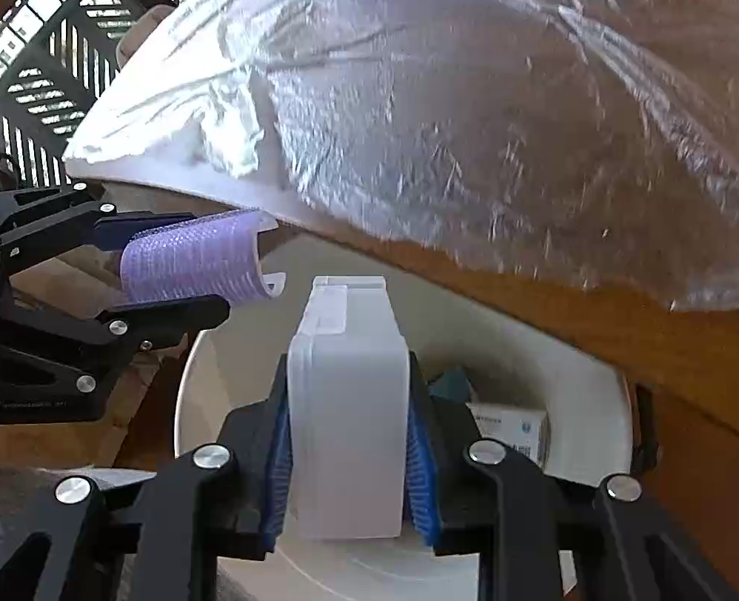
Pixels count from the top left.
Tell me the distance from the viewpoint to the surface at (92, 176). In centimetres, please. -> About 30.9 centimetres.
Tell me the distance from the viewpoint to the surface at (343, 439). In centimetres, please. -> About 10.1 centimetres.
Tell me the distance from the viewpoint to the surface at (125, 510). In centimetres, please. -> About 6.8 centimetres.
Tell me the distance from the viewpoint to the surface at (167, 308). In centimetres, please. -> About 17.0 centimetres.
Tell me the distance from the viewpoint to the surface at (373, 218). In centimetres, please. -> About 20.2 centimetres.
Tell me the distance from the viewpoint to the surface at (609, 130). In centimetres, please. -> About 17.5 centimetres.
